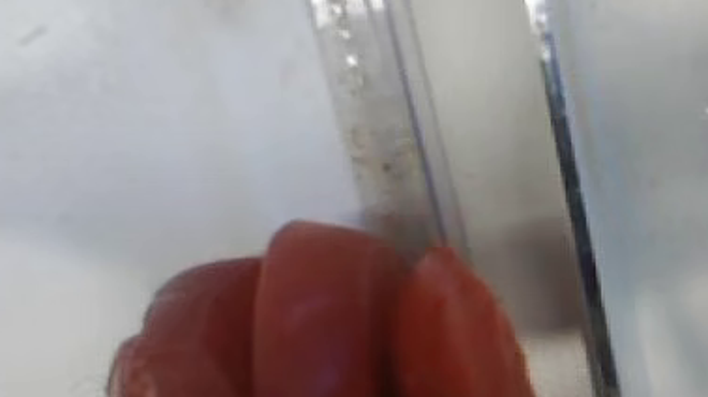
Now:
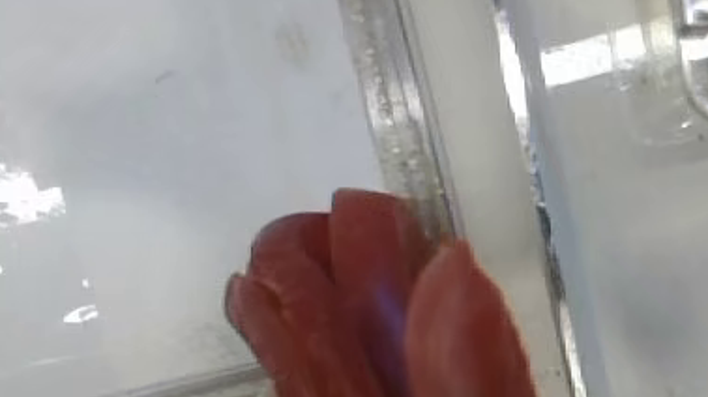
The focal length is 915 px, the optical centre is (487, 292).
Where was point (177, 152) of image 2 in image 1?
[60, 147]
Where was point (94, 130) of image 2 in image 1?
out of view
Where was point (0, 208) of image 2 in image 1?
out of view
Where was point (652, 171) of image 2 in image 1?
out of view
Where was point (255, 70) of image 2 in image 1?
[168, 28]
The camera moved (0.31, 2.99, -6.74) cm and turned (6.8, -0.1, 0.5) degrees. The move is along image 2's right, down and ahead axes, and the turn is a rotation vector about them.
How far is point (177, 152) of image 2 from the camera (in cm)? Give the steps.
Match in image 1: (60, 147)
Lens distortion: small
With the camera's turn undone = (60, 147) rotated by (-6.8, 0.1, -0.5) degrees = (66, 261)
Shift in x = 66 - 177 = -111 px
Pixels from centre = 66 - 487 = -421 px
Depth = (focal length * move right - pixels from centre * move ahead) / shift = (915 * 0.31 - (-421) * (-6.74)) / (-111) = (283.65 - 2837.54) / (-111) = -2553.89 / (-111) = 23.0 cm
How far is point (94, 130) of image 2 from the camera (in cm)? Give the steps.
Match in image 1: out of view, so can't triangulate
Depth: about 23.2 cm
